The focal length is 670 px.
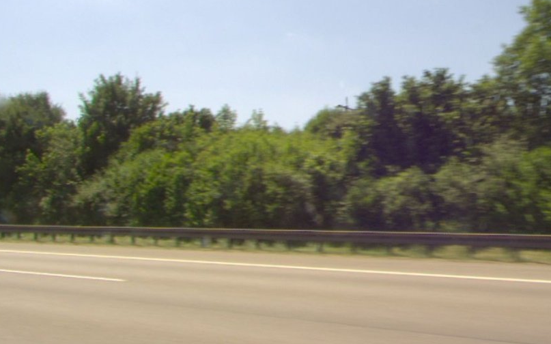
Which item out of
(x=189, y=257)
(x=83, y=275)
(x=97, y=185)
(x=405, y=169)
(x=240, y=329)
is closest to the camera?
(x=240, y=329)

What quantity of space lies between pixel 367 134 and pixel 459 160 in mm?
4461

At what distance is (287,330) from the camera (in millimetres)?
8121

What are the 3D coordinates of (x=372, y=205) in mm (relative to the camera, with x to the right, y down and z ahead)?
(3852, 1289, 26429)

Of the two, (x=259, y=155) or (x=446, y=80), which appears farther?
(x=259, y=155)

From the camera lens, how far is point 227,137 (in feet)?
114

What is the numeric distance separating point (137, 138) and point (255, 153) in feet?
37.5

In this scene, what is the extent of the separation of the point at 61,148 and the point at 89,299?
33.9 metres

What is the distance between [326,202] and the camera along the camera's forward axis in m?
28.3

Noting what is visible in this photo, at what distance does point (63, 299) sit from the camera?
1155 centimetres

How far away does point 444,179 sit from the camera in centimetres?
2439

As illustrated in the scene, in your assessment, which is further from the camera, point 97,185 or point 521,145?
point 97,185

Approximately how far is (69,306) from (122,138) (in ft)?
107

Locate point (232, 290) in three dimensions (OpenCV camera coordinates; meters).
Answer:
(-0.72, 2.03, 12.26)

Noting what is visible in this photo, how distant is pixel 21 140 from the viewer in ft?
149

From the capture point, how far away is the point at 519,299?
1007cm

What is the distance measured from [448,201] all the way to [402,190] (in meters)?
1.95

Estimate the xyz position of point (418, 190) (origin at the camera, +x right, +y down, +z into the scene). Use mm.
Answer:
(5477, 669, 25206)

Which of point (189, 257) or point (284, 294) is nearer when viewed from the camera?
point (284, 294)

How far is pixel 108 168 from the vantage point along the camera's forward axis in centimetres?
4170

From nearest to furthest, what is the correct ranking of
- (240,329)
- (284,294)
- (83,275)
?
(240,329) → (284,294) → (83,275)

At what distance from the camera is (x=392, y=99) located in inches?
1114

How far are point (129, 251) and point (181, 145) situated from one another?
13534 millimetres
